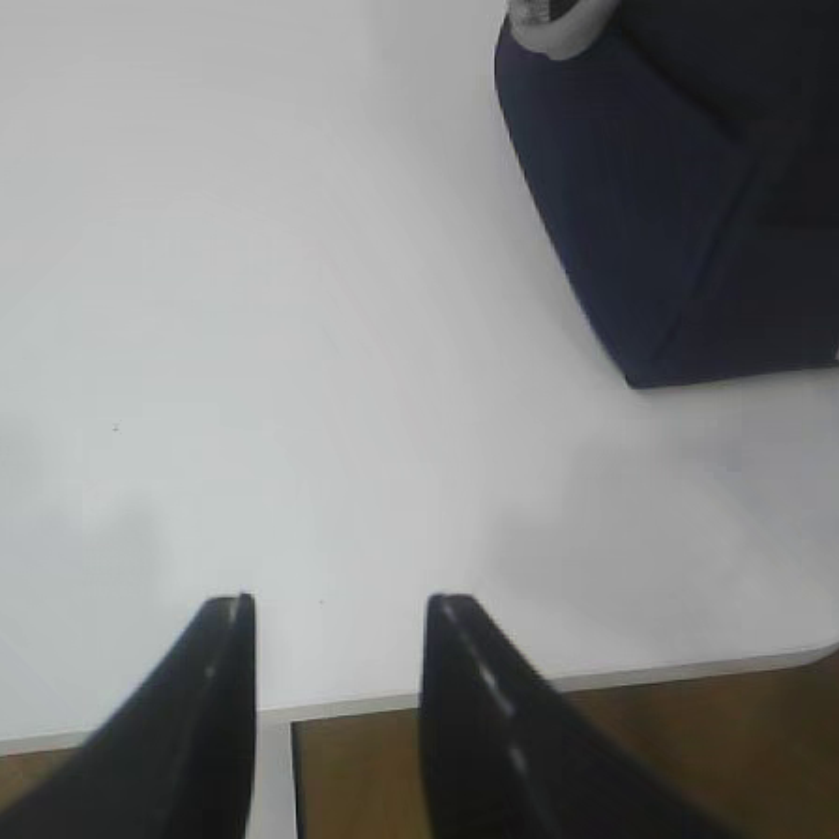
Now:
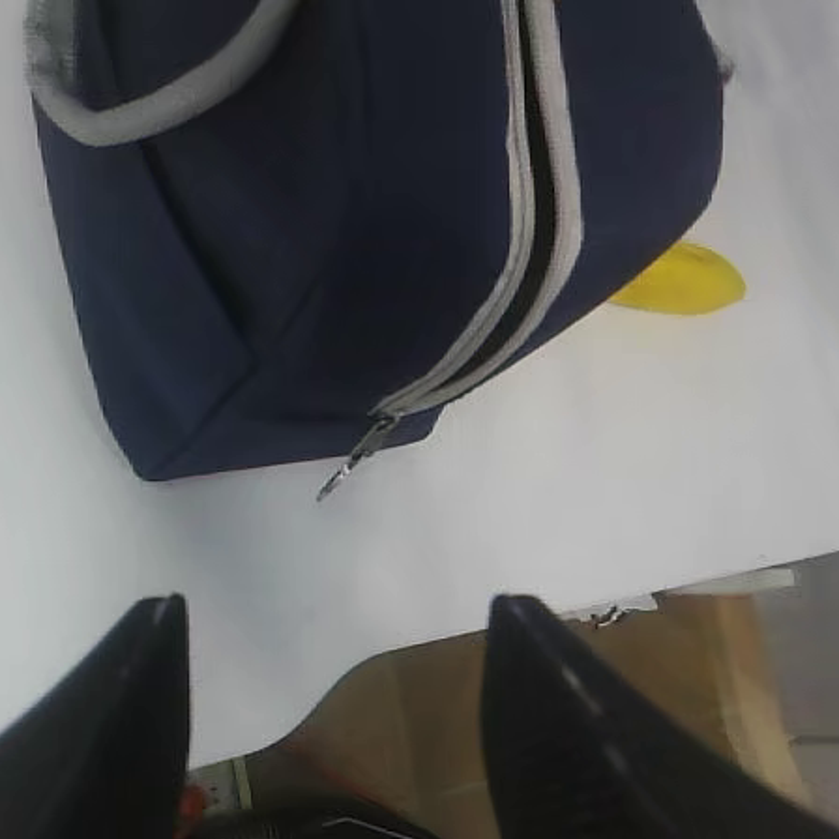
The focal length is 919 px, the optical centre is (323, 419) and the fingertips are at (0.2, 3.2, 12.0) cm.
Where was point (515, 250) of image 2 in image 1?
out of view
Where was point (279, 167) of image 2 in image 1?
out of view
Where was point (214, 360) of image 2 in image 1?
[706, 188]
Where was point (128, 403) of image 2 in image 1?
[614, 299]
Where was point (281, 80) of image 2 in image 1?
out of view
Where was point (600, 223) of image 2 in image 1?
out of view
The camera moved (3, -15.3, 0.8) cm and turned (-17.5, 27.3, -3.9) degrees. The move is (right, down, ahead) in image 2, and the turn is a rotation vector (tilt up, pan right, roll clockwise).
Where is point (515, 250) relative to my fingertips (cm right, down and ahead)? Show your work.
Same point in image 1: out of view, so can't triangulate
Depth ≈ 22.9 cm
Right of the camera = (x - centre x) · depth / focal length = (515 - 323) · 22.9 / 919 = 4.8 cm
Down from the camera = (y - centre y) · depth / focal length = (250 - 419) · 22.9 / 919 = -4.2 cm
From the fingertips = (right, down, depth) - fingertips = (4.8, -4.2, 22.9) - (0.2, 3.2, 12.0) = (4.6, -7.4, 10.9) cm
Would the fingertips close on that exact spot? no
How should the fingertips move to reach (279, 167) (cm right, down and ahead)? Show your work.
Same point in image 1: out of view, so can't triangulate
Depth ≈ 23.0 cm
Right of the camera = (x - centre x) · depth / focal length = (279 - 323) · 23.0 / 919 = -1.1 cm
Down from the camera = (y - centre y) · depth / focal length = (167 - 419) · 23.0 / 919 = -6.3 cm
From the fingertips = (right, down, depth) - fingertips = (-1.1, -6.3, 23.0) - (0.2, 3.2, 12.0) = (-1.3, -9.5, 11.0) cm
Would the fingertips close on that exact spot? no
